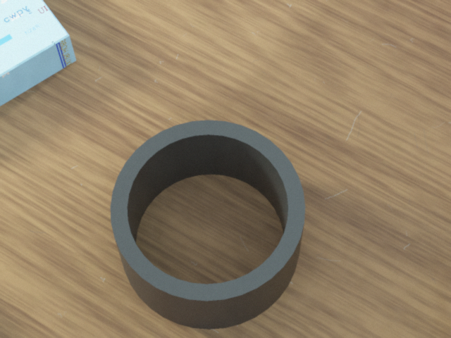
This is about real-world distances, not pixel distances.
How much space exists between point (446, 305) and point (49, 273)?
20.0 cm

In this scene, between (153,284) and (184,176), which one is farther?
(184,176)

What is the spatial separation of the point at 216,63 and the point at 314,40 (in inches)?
2.22

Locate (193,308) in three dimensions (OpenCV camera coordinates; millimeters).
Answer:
(-15, 65, 493)

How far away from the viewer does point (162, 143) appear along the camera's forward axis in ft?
1.681

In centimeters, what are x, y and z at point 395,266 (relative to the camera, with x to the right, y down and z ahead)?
(8.6, 4.9, 53.6)

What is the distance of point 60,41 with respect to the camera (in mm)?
561

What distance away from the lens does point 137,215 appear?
53.6 cm

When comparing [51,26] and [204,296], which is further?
[51,26]

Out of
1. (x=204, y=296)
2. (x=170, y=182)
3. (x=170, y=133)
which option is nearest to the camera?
(x=204, y=296)

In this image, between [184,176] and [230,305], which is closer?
[230,305]

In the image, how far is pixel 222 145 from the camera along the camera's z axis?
0.524 meters

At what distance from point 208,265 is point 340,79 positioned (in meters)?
0.129

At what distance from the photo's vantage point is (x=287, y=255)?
0.488 meters

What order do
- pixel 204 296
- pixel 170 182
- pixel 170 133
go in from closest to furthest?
pixel 204 296
pixel 170 133
pixel 170 182

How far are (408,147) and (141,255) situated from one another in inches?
6.43

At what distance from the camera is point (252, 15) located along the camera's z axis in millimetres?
598

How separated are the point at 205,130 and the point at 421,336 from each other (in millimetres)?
147

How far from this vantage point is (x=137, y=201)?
527 mm

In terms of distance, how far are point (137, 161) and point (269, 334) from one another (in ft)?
0.352

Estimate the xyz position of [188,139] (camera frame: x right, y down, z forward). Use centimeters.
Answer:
(-1.8, -1.5, 51.5)

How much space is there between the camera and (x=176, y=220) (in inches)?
21.55

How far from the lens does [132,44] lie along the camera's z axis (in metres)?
0.591
